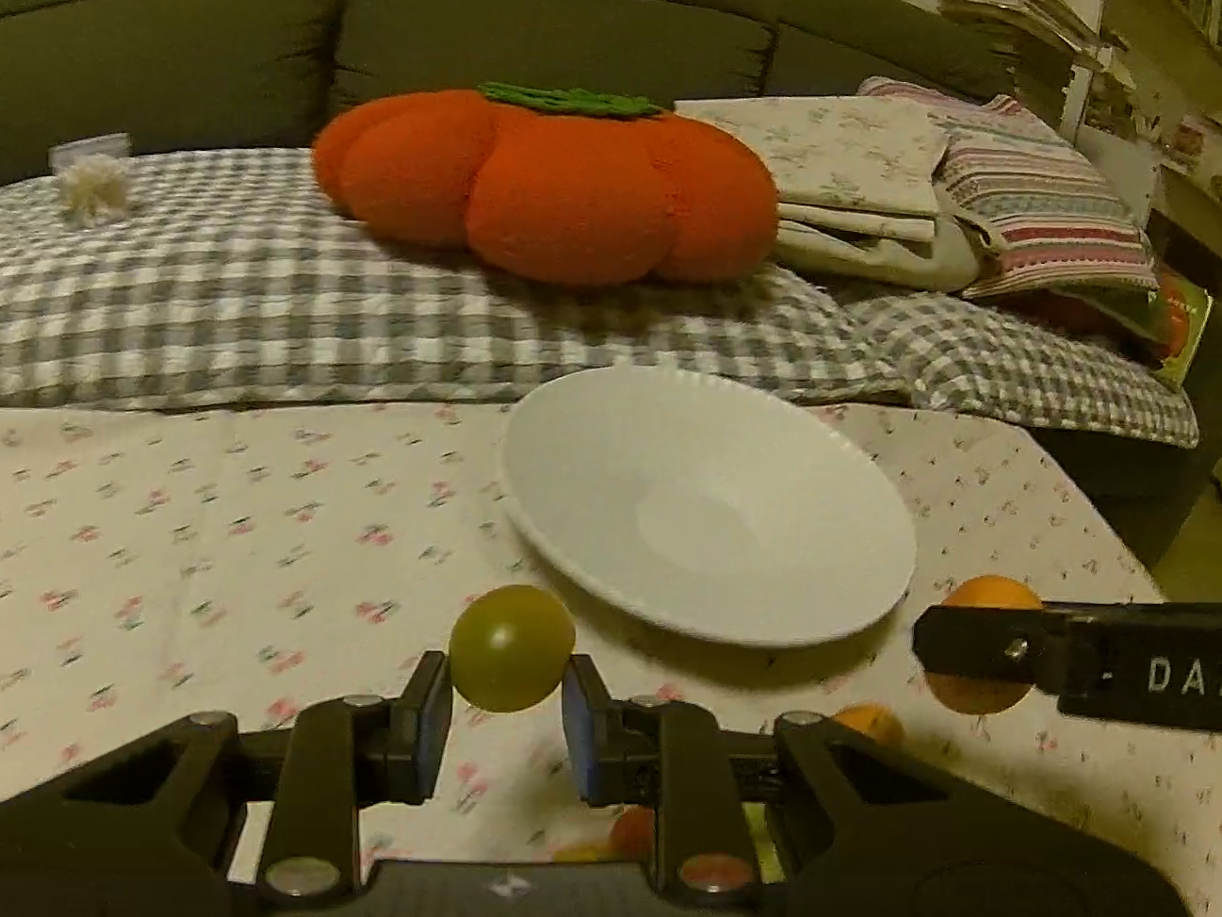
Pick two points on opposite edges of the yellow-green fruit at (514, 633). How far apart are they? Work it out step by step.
Real size: about 3.0 cm
Edges: (482, 709), (535, 587)
Apparent size = sqrt((535 - 482)^2 + (709 - 587)^2) = 133 px
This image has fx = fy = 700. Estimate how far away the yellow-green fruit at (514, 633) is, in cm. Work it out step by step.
Distance from the camera = focal length * real size / apparent size = 700 * 3.0 / 133 = 15.8 cm
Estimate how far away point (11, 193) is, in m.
0.659
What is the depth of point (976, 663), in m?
0.148
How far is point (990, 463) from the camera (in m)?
0.437
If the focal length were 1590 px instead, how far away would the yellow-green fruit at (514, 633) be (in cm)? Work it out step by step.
Distance from the camera = focal length * real size / apparent size = 1590 * 3.0 / 133 = 35.9 cm
